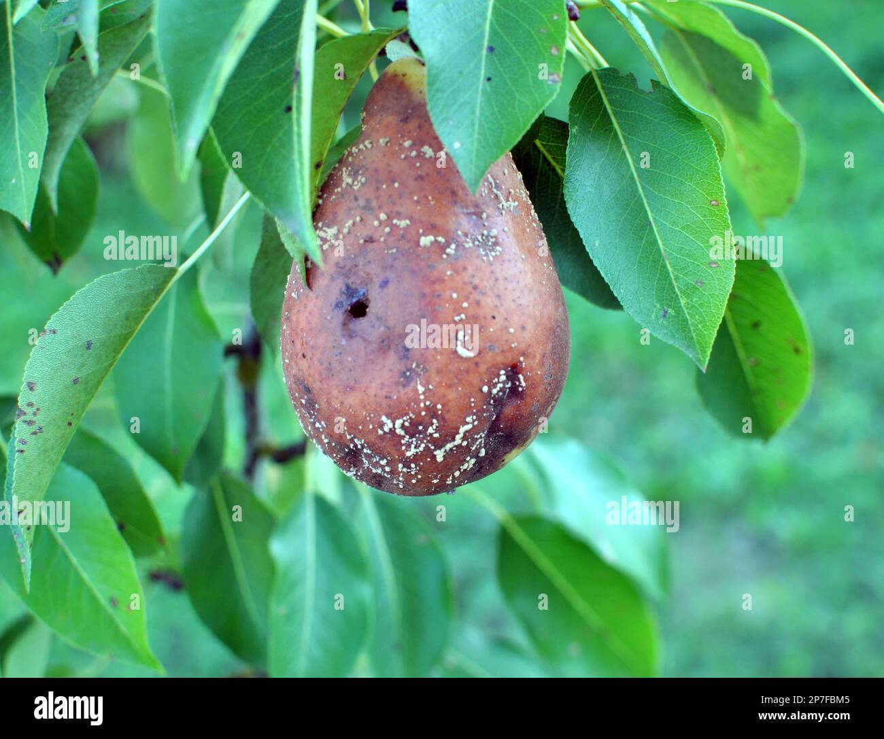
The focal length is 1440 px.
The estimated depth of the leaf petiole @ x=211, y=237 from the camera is 327 millimetres.
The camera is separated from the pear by 294 millimetres.
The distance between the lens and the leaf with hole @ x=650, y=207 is 309 millimetres.
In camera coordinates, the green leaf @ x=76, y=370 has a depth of 321 millimetres.
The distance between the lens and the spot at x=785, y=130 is 406 millimetres.
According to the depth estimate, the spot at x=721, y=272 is 303 millimetres from the camera.
